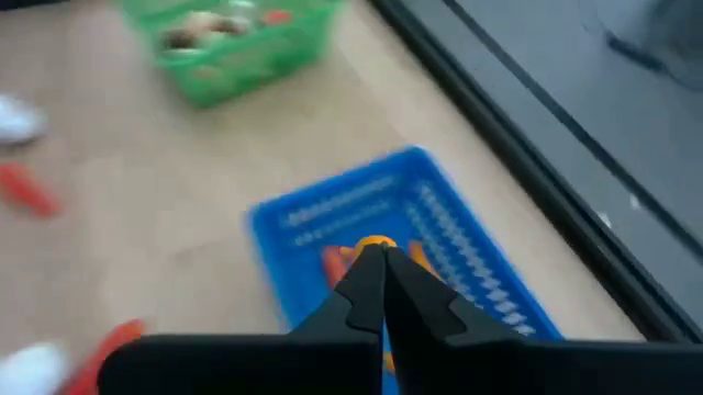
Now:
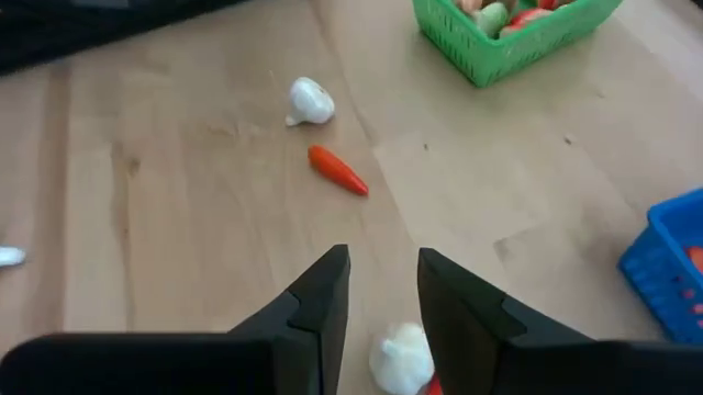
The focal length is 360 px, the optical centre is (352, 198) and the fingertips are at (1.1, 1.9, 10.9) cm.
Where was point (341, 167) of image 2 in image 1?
[34, 187]
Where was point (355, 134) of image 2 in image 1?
[59, 154]
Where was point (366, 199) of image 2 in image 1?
[56, 217]
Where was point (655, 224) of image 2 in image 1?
[251, 224]
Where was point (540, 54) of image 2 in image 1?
[260, 77]
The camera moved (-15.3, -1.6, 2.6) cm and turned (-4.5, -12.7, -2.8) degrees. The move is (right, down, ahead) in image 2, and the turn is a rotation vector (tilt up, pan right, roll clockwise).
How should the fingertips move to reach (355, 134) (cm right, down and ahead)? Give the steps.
In image 1: (59, 154)
Lens distortion: small
Corrected for the turn = (59, 154) rotated by (4.5, 12.7, 2.8) degrees = (173, 122)
Parallax in x = 173 - 355 = -182 px
Pixels from centre = 173 - 352 = -179 px
Depth = (focal length * move right - pixels from centre * move ahead) / parallax = (360 * (-15.3) - (-179) * 2.6) / (-182) = (-5508 - (-465.4)) / (-182) = -5042.6 / (-182) = 27.7 cm
Right of the camera = (x - centre x) * depth / focal length = (355 - 352) * 27.7 / 360 = 0.2 cm
Down from the camera = (y - centre y) * depth / focal length = (134 - 198) * 27.7 / 360 = -4.9 cm
From the fingertips = (right, down, depth) - fingertips = (0.2, -4.9, 27.7) - (1.1, 1.9, 10.9) = (-0.9, -6.8, 16.8) cm
Is that point where the fingertips would close? no
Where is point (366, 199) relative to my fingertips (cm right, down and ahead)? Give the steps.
In image 1: (56, 217)
Lens distortion: small
Corrected for the turn = (56, 217) rotated by (4.5, 12.7, 2.8) degrees = (171, 177)
Parallax in x = 171 - 366 = -195 px
Pixels from centre = 171 - 352 = -181 px
Depth = (focal length * move right - pixels from centre * move ahead) / parallax = (360 * (-15.3) - (-181) * 2.6) / (-195) = (-5508 - (-470.6)) / (-195) = -5037.4 / (-195) = 25.8 cm
Right of the camera = (x - centre x) * depth / focal length = (366 - 352) * 25.8 / 360 = 1.0 cm
Down from the camera = (y - centre y) * depth / focal length = (199 - 198) * 25.8 / 360 = 0.1 cm
From the fingertips = (right, down, depth) - fingertips = (1.0, 0.1, 25.8) - (1.1, 1.9, 10.9) = (-0.1, -1.8, 14.9) cm
Is that point where the fingertips would close? no
